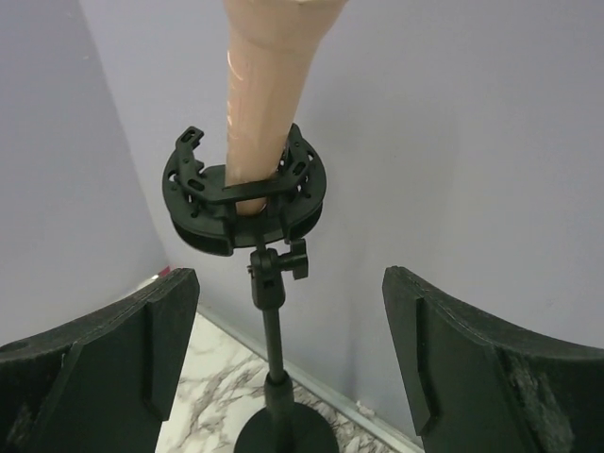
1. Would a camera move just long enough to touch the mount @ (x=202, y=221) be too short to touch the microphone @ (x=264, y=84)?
No
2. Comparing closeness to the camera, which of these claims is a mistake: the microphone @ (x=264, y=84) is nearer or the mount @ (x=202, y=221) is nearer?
The mount is nearer
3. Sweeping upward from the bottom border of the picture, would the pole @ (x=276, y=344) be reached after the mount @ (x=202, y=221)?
No
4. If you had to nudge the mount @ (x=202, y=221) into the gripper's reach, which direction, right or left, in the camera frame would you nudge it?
Right
